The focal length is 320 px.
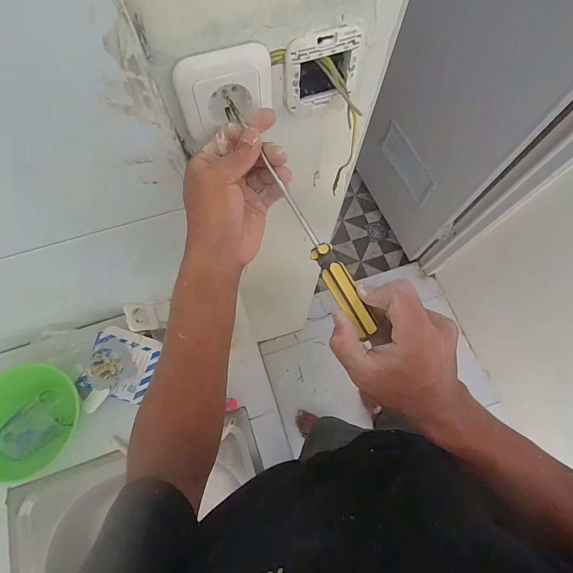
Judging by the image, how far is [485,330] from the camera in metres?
1.309

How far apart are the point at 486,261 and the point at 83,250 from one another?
124.9 cm

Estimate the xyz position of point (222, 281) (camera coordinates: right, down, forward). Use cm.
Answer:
(-5.8, -0.4, 28.8)

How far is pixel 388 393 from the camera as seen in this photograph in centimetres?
24.4

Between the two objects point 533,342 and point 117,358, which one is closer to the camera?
point 117,358

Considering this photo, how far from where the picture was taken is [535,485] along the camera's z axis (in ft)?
0.852

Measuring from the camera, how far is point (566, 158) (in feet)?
2.640

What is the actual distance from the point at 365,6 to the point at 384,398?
0.307 meters

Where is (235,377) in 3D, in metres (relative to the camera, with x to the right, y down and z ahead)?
(-0.092, 0.163, 0.572)

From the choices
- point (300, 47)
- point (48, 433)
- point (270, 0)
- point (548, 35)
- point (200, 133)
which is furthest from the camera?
point (548, 35)

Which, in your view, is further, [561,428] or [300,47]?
[561,428]

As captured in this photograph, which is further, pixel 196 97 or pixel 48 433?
pixel 48 433

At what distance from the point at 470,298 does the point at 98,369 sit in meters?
1.355

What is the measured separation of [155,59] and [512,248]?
1.170m

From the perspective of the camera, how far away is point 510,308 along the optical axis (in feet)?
3.751

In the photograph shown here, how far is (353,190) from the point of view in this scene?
1.785 m

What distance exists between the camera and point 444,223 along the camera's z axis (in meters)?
1.287

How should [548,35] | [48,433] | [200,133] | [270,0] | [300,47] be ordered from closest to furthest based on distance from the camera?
[270,0]
[300,47]
[200,133]
[48,433]
[548,35]

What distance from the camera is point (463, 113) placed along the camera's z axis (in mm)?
1035

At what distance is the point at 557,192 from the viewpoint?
882 millimetres

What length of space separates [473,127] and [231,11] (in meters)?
1.049

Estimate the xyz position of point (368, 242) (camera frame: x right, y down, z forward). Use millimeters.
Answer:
(435, -233, 1722)

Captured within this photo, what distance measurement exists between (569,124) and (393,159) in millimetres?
700
